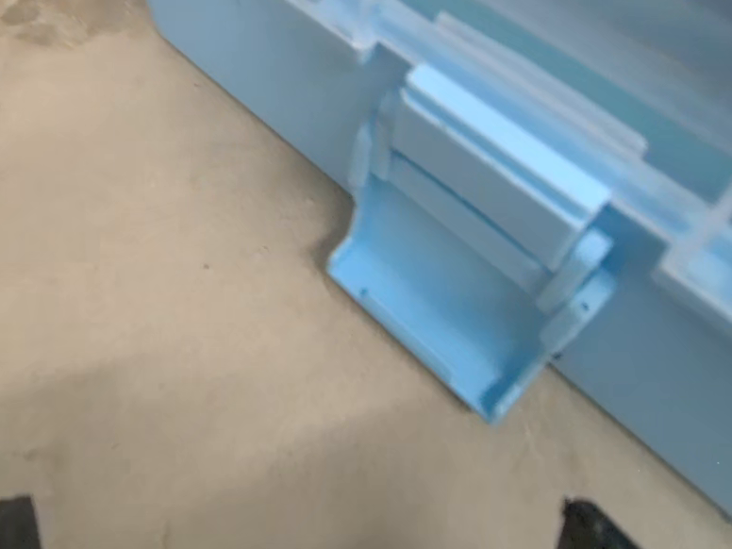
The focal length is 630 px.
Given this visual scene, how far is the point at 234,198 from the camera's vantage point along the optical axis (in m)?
0.17

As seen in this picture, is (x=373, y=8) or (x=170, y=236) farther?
(x=170, y=236)

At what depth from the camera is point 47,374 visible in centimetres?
14.7

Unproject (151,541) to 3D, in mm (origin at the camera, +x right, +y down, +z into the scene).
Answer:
(-45, 51, 136)

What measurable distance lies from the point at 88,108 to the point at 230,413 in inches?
3.72

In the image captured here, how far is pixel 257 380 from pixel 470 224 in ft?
0.22

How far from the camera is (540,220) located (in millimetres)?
91

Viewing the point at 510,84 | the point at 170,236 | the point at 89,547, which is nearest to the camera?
the point at 510,84

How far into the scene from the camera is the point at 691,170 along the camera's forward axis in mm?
84

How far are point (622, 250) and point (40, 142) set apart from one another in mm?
153

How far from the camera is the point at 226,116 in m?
0.18

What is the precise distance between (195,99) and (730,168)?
0.14 meters

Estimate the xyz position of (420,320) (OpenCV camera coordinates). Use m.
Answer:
(0.011, 0.008, 0.142)

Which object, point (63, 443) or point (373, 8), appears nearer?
point (373, 8)

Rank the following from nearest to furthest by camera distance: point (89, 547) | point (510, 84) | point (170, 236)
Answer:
1. point (510, 84)
2. point (89, 547)
3. point (170, 236)

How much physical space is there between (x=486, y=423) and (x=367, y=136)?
69 millimetres

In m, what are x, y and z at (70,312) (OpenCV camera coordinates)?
(-0.074, 0.009, 0.153)

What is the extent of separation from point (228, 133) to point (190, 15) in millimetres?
33

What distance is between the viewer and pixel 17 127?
172 mm

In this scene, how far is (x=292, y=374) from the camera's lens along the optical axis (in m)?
0.15

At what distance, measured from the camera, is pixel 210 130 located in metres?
0.17

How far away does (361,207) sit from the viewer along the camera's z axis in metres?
0.13

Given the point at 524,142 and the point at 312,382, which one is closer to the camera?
the point at 524,142
